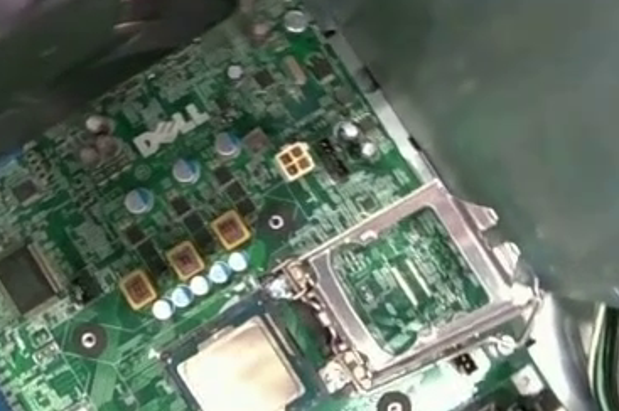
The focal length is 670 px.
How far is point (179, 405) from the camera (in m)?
0.226
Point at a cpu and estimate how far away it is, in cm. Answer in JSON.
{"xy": [240, 371], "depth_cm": 22.1}
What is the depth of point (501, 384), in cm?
22.7
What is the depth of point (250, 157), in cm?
23.2
